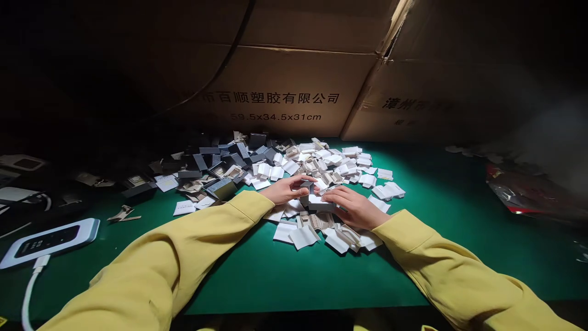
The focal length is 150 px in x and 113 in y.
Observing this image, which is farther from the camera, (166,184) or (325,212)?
(166,184)

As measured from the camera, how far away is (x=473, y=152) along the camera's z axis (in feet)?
1.715

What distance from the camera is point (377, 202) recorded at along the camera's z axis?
36.2 cm

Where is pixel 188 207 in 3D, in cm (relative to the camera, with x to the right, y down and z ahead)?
(-22.8, 11.8, 31.8)

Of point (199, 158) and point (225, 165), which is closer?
point (199, 158)

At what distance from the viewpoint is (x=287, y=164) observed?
419 mm

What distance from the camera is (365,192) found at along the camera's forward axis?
1.278 feet

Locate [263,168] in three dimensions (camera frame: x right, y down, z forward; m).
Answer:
(-0.079, 0.006, 0.384)

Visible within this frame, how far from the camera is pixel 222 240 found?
23.8 centimetres

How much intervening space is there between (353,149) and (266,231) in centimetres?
39.4

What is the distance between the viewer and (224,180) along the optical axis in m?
0.309

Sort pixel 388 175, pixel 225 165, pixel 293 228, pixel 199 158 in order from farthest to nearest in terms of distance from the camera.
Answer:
pixel 388 175 > pixel 225 165 > pixel 199 158 > pixel 293 228

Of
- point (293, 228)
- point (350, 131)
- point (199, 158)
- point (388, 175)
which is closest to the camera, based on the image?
point (293, 228)

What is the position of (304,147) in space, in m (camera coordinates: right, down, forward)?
(0.033, -0.074, 0.441)

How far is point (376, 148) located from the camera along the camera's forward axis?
0.561m

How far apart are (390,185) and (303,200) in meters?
0.248

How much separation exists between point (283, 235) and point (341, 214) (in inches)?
4.97

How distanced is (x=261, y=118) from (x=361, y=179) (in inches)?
15.14

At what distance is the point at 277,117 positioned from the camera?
1.526 feet

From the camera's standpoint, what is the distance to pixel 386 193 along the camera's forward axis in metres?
0.366

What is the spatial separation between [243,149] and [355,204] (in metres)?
0.287

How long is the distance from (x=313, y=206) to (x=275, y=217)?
8.3 cm

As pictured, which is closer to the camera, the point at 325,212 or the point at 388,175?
the point at 325,212
